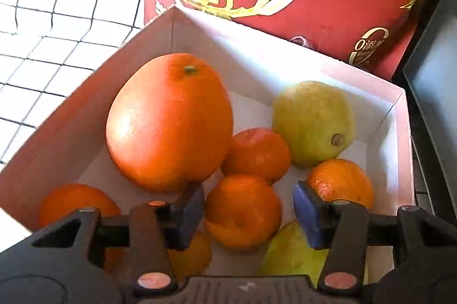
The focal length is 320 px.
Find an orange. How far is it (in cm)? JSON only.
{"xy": [243, 209], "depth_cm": 16.2}
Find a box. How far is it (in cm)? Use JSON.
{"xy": [257, 64], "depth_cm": 24.6}
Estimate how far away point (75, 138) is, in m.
0.171
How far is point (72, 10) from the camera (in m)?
0.297
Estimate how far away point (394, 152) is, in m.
0.201
